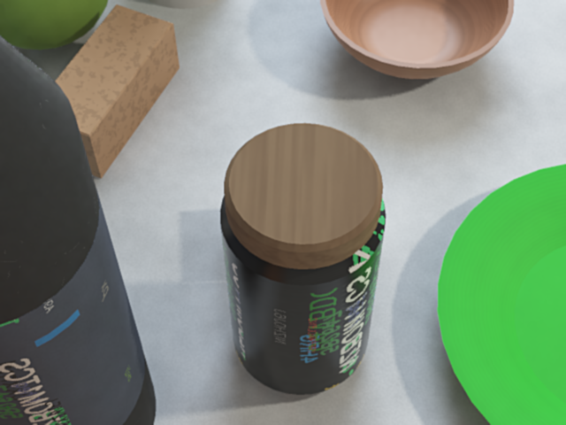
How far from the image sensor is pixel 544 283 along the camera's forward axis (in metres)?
0.45

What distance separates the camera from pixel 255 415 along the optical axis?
0.41 m

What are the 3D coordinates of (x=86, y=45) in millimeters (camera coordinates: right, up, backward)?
(-101, 86, -491)

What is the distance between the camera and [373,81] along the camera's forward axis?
524 millimetres

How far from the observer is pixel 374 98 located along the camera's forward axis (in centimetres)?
51.6

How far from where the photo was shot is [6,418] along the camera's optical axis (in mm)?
323

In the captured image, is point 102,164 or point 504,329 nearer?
point 504,329

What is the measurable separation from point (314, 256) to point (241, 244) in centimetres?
3.1

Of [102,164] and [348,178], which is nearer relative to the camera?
[348,178]

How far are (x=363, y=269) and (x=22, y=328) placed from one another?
125 mm

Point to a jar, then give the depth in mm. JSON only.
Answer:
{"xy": [302, 254], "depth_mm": 323}

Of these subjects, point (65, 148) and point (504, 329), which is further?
point (504, 329)

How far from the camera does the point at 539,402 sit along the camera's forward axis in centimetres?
40.8

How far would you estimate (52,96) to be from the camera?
26.0 centimetres

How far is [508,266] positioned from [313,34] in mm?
182

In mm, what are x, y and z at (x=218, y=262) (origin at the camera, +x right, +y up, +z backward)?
(-31, -24, -459)

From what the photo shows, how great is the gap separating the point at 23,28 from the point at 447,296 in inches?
10.12

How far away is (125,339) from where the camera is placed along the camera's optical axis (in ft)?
1.12
